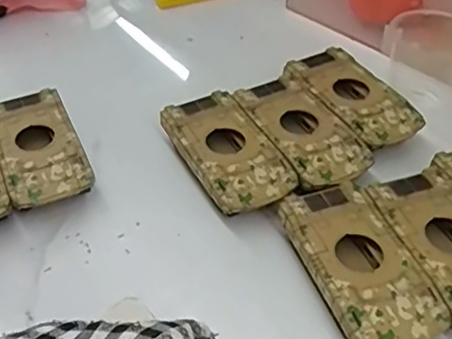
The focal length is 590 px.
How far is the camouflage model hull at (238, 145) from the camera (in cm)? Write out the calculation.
Edge pixels: (191, 101), (265, 205)
Physical size ≈ 8.0 cm
Apparent size = √((265 - 191)² + (205 - 101)²) = 128 px
Distance = focal length × physical size / apparent size = 590 × 8.0 / 128 = 36.9 cm
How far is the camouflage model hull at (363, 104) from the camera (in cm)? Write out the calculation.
Edge pixels: (309, 56), (408, 138)
Physical size ≈ 8.8 cm
Apparent size = √((408 - 309)² + (138 - 56)²) = 129 px
Distance = focal length × physical size / apparent size = 590 × 8.8 / 129 = 40.2 cm
